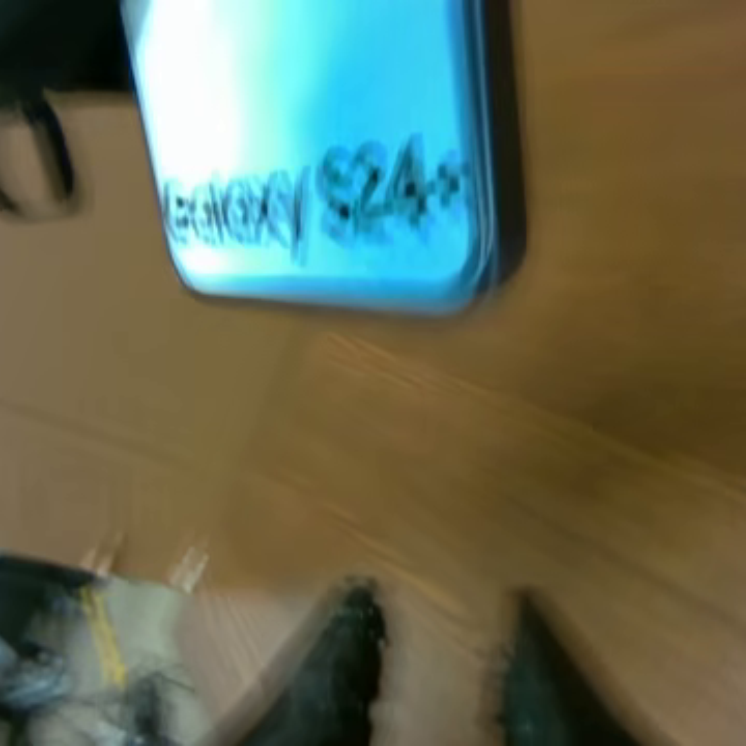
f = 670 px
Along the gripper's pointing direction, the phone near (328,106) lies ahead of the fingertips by 1 centimeter.
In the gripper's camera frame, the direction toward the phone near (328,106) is up.
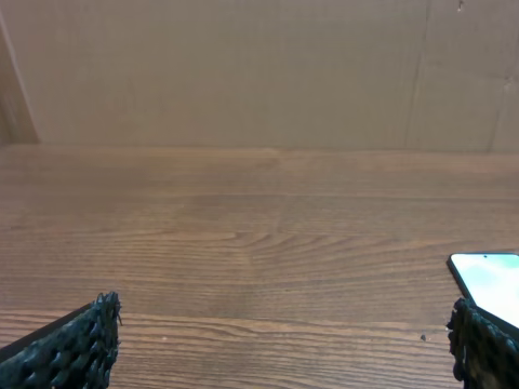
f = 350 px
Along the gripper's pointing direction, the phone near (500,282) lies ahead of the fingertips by 18 centimeters.
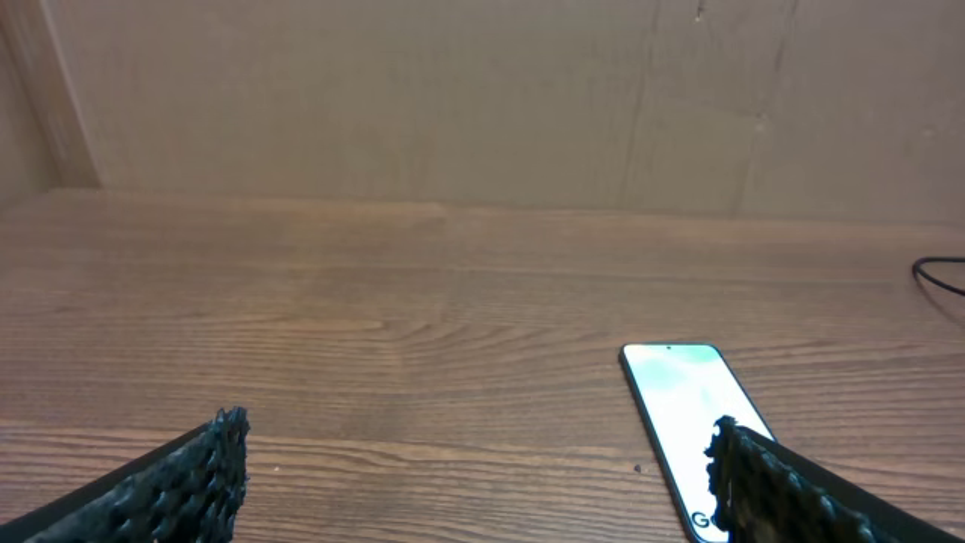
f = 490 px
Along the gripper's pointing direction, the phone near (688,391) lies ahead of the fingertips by 19 centimeters.
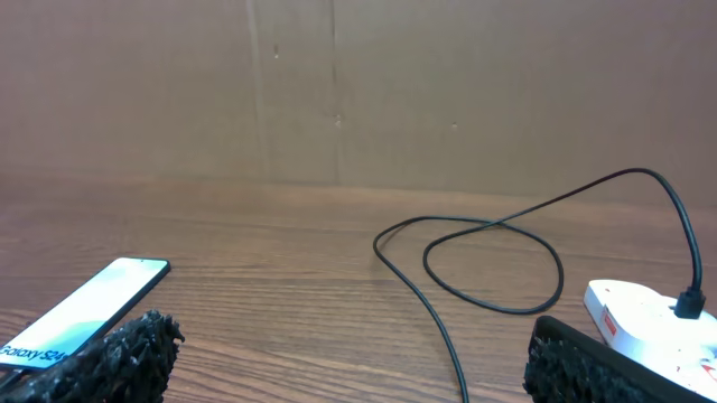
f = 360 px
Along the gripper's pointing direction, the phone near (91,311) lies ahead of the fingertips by 21 centimeters.
